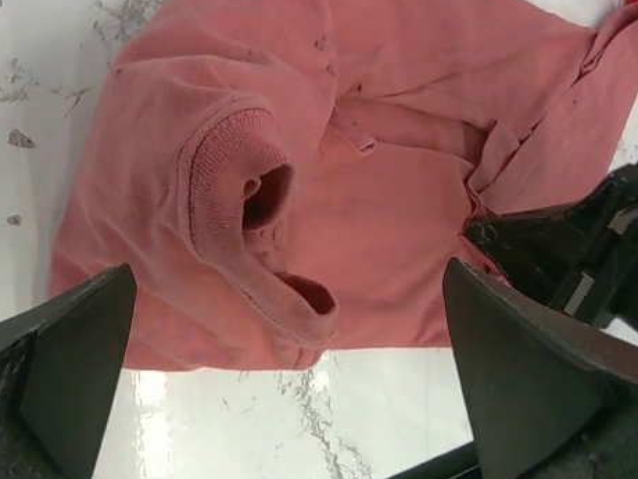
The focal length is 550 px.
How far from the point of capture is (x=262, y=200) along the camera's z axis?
18.9cm

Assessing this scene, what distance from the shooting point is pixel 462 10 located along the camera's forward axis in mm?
348

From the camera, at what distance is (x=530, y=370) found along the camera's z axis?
0.098 m

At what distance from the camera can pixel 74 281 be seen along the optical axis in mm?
227

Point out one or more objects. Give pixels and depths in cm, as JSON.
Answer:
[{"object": "collar", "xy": [255, 185], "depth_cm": 17.9}]

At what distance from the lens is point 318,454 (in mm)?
328

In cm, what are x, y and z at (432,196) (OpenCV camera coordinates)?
(7.2, -2.8, 35.3)

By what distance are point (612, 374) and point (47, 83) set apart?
230 millimetres

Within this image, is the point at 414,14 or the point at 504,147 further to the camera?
the point at 504,147

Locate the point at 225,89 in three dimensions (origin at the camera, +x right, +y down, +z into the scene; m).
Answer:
(-0.031, -0.050, 0.179)

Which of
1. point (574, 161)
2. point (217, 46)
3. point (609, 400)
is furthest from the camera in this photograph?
point (574, 161)

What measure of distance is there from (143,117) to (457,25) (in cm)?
23.7

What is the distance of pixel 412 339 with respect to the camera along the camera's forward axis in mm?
352

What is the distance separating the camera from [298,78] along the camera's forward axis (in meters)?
0.252

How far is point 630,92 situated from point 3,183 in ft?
1.565

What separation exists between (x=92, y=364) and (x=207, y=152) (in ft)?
0.246

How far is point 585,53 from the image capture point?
0.432 m

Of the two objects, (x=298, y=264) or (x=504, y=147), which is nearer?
(x=298, y=264)
